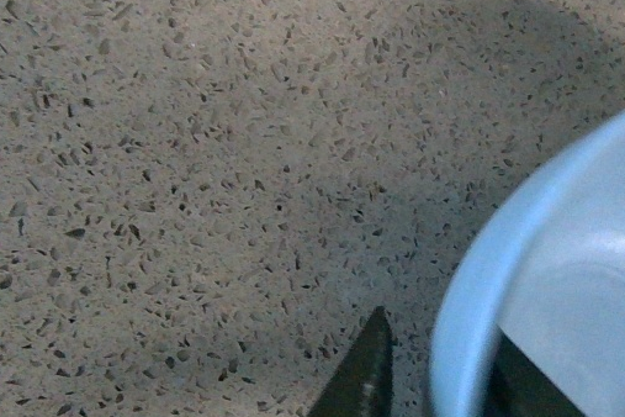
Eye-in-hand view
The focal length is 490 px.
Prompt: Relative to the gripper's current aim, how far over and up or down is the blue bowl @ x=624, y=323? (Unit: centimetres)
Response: right by 5.9, down by 2.2

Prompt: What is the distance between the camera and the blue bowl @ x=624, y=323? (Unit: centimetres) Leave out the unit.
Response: 13.4

